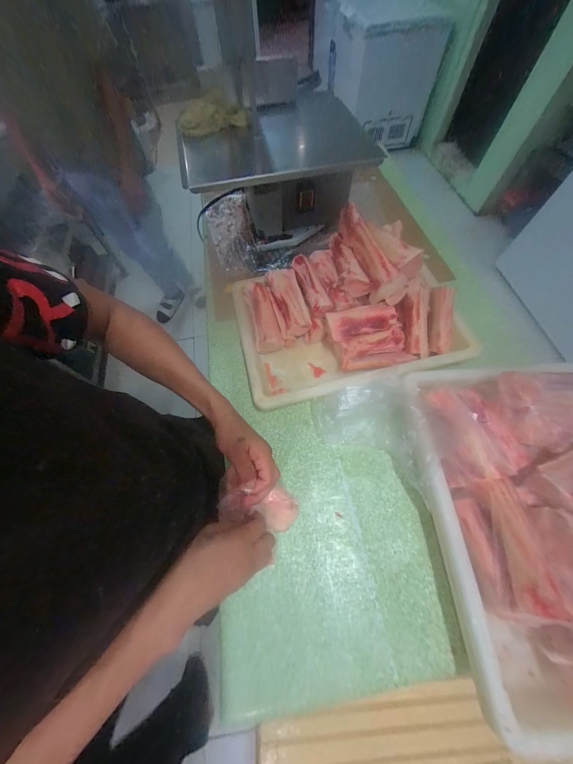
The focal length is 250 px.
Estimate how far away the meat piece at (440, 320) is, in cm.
66.9
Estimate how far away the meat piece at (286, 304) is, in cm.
73.4
